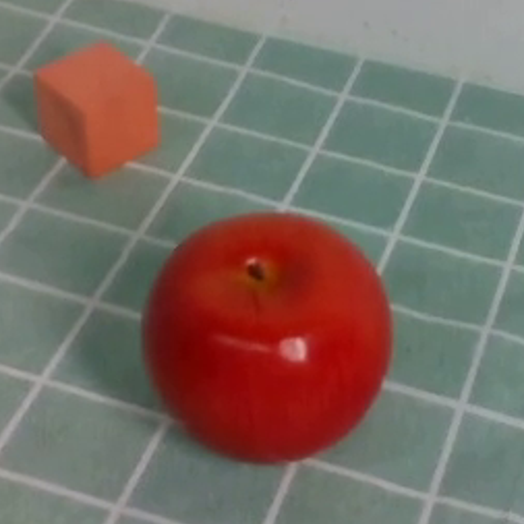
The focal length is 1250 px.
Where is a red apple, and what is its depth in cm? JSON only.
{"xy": [266, 336], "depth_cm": 37.6}
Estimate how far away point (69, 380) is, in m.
0.438
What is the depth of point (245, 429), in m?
0.388
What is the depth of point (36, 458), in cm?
41.5
